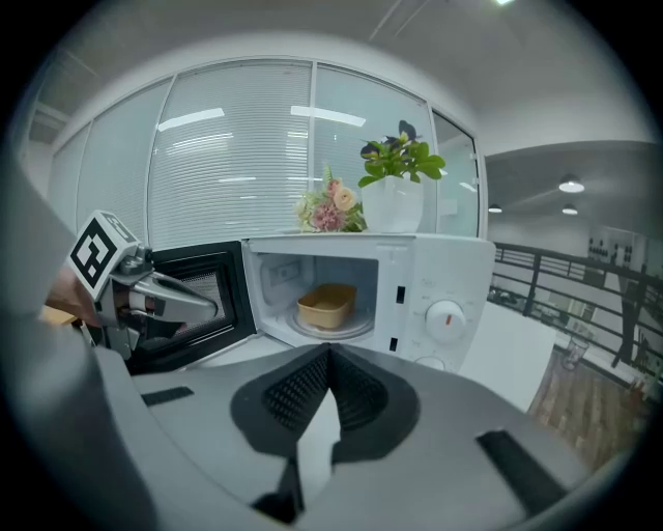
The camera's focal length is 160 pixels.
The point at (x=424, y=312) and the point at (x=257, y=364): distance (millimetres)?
156 mm.

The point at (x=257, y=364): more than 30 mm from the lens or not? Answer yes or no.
Yes.

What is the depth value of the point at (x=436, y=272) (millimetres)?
136 mm.

